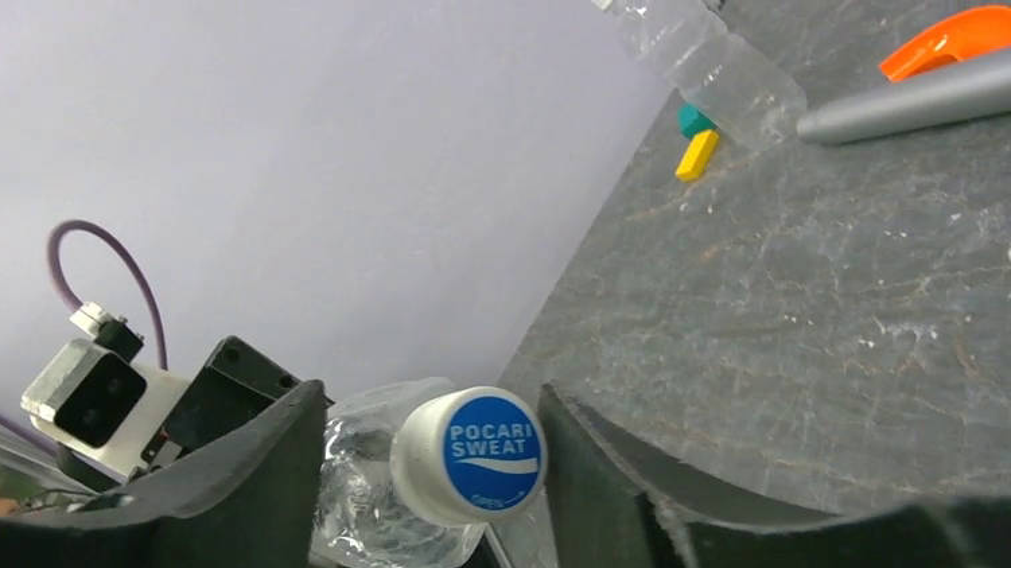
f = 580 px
Is pulling the bottle at column 727, row 80 to the left in the photo a way to move it away from the cap at column 470, row 444?

No

If a sheet were pulled sideways across the picture so it covered the cap at column 470, row 444 before the bottle at column 727, row 80, which side would it come from, right or left?

Left

Cropping away the upper part of the picture bit by bit, which of the cap at column 470, row 444 or the bottle at column 727, row 80 is the last to remain?

The cap

